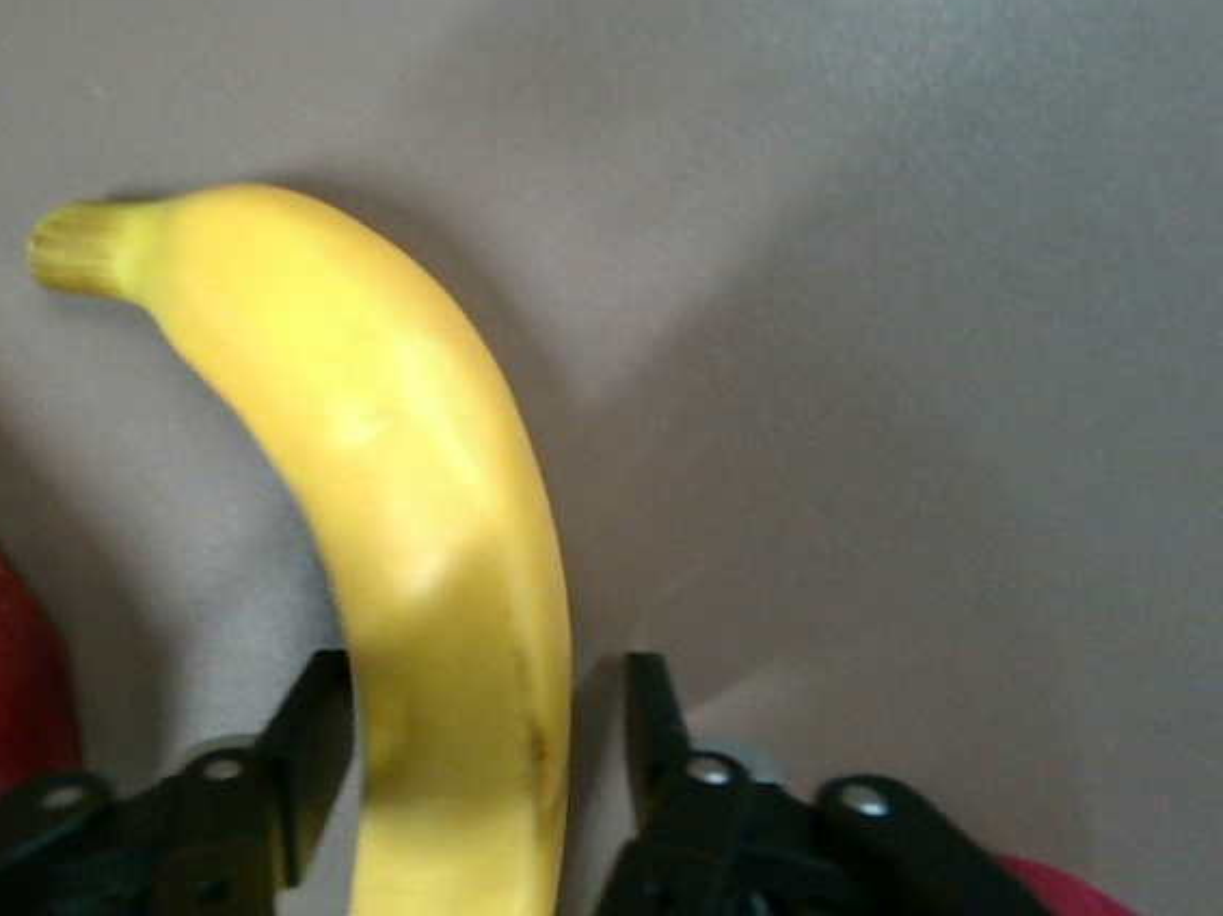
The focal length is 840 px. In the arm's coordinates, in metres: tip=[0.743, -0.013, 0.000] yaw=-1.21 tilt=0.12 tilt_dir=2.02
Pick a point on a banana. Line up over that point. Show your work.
Banana: pixel (407, 528)
Spot straight below the gripper: (485, 723)
Offset right in the image ≈ -0.004 m
Offset up in the image ≈ 0.048 m
Image right, in the arm's axes = (cos(yaw), sin(yaw)) = (cos(-1.21), sin(-1.21)) = (0.353, -0.936)
Image up, in the arm's axes = (-sin(yaw), cos(yaw)) = (0.936, 0.353)
Move = offset right × image right + offset up × image up = -0.004 × (0.353, -0.936) + 0.048 × (0.936, 0.353) = (0.044, 0.021) m
Goal = tip + move = (0.743, -0.013) + (0.044, 0.021) = (0.787, 0.008) m
Length of the move = √(0.044² + 0.021²) = 0.049 m
Lined up to begin with (within 0.02 m)? 0.049 ≥ 0.02, so no
